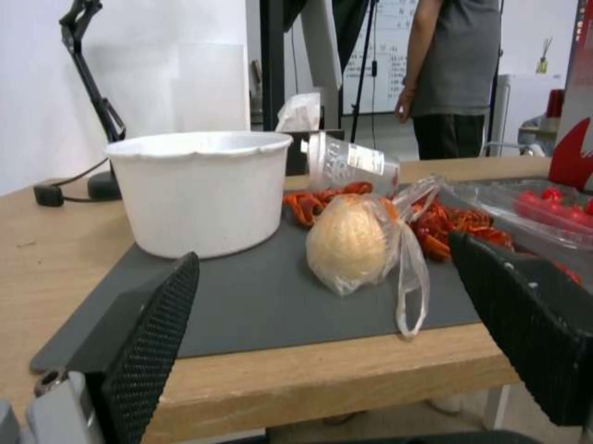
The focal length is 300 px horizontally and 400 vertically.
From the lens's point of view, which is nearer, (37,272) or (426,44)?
(37,272)

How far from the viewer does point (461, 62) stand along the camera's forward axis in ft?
4.170

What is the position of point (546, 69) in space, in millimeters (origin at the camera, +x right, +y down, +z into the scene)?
(2363, -1097, 2802)

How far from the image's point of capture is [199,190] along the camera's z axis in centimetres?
32.5

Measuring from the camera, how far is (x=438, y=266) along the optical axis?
33.5cm

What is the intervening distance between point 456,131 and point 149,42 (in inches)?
48.96

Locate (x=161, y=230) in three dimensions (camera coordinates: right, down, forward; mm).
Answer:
(-153, 5, 342)

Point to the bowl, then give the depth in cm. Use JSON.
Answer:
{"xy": [197, 191], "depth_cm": 32.5}

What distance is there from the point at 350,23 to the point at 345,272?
4.138 ft

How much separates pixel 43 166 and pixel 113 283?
64.1cm

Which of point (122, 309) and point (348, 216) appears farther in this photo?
point (348, 216)

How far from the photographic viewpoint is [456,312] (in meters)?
0.268

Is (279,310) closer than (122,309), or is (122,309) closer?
(122,309)

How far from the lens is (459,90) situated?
1.296m

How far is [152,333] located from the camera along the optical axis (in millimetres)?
84

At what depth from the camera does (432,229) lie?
1.160 ft

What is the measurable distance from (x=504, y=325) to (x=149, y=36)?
32.91 inches

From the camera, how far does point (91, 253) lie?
15.04 inches
